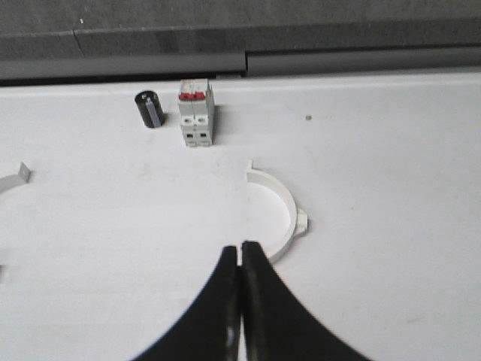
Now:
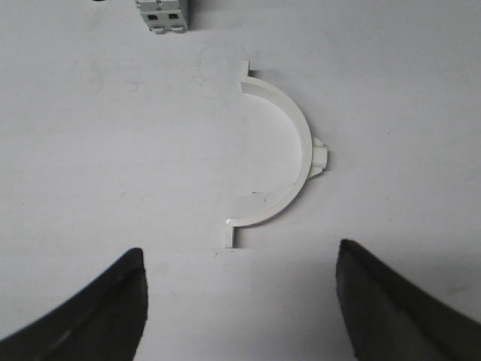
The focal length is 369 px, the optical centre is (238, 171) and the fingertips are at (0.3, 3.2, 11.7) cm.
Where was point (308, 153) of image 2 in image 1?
[293, 219]
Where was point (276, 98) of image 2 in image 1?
[271, 184]
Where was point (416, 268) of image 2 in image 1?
[380, 301]
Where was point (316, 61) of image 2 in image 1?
[299, 163]
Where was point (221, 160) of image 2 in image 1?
[231, 225]
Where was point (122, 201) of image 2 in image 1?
[157, 253]
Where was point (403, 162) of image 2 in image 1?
[364, 228]
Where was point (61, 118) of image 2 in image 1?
[118, 198]
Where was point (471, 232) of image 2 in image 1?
[419, 277]
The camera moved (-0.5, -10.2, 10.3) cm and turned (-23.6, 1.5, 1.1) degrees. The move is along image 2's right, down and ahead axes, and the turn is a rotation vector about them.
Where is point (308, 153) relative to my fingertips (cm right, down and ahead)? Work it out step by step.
Match in image 1: (293, 219)
Lens distortion: small
With the camera's turn undone = (293, 219) rotated by (23.6, -1.5, -1.1) degrees = (284, 63)
Shift in y = 63 - 153 = -90 px
Pixels from centre = 63 - 171 = -108 px
Depth = (focal length * move down - pixels from centre * move ahead) / shift = (369 * (-10.2) - (-108) * 10.3) / (-90) = (-3763.8 - (-1112.4)) / (-90) = -2651.4 / (-90) = 29.5 cm
Right of the camera = (x - centre x) * depth / focal length = (308 - 238) * 29.5 / 369 = 5.6 cm
Down from the camera = (y - centre y) * depth / focal length = (153 - 171) * 29.5 / 369 = -1.4 cm
From the fingertips = (right, down, depth) - fingertips = (5.6, -1.4, 29.5) - (0.3, 3.2, 11.7) = (5.3, -4.6, 17.8) cm
If I closed now, would that point be between the fingertips? no
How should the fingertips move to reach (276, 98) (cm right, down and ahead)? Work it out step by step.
Match in image 1: (271, 184)
Lens distortion: small
With the camera's turn undone = (271, 184) rotated by (23.6, -1.5, -1.1) degrees = (262, 25)
Shift in y = 25 - 98 = -73 px
Pixels from centre = 25 - 171 = -146 px
Depth = (focal length * move down - pixels from centre * move ahead) / shift = (369 * (-10.2) - (-146) * 10.3) / (-73) = (-3763.8 - (-1503.8)) / (-73) = -2260 / (-73) = 31.0 cm
Right of the camera = (x - centre x) * depth / focal length = (276 - 238) * 31.0 / 369 = 3.2 cm
Down from the camera = (y - centre y) * depth / focal length = (98 - 171) * 31.0 / 369 = -6.1 cm
From the fingertips = (right, down, depth) - fingertips = (3.2, -6.1, 31.0) - (0.3, 3.2, 11.7) = (2.9, -9.3, 19.3) cm
If I closed now, would that point be between the fingertips? no
